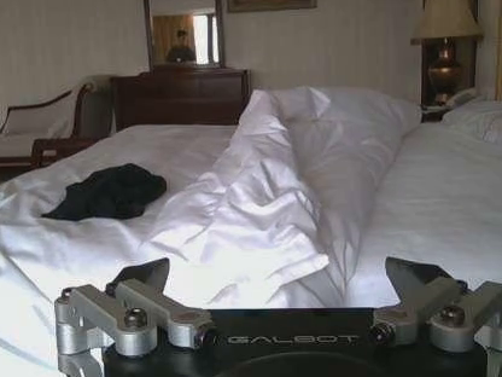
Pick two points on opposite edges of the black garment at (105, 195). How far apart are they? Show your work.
True size ≈ 27.8 cm
Edges: (55, 207), (165, 182)
Apparent size = √((165 − 55)² + (207 − 182)²) = 113 px
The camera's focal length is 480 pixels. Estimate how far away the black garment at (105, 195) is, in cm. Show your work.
Depth = focal length × true size / apparent size = 480 × 27.8 / 113 = 118.1 cm
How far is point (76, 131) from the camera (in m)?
3.81
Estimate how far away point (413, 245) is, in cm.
92.9
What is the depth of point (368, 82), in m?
4.32
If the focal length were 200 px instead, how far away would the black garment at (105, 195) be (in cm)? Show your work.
Depth = focal length × true size / apparent size = 200 × 27.8 / 113 = 49.2 cm
